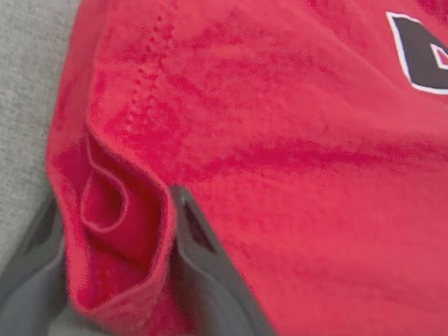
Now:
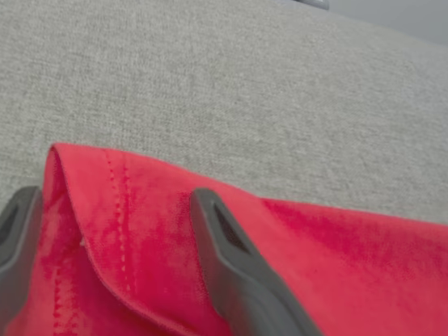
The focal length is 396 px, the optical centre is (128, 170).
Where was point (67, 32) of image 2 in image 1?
out of view
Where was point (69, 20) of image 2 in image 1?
out of view
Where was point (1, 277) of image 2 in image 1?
on the gripper
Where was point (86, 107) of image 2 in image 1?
out of view
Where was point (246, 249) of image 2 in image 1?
on the gripper
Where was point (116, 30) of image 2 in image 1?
out of view
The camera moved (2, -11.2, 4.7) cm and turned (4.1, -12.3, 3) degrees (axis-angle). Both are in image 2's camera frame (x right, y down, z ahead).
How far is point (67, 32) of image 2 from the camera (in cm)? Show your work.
In image 1: out of view, so can't triangulate
Depth ≈ 17.0 cm
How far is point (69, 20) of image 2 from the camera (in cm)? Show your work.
In image 1: out of view, so can't triangulate
Depth ≈ 17.5 cm
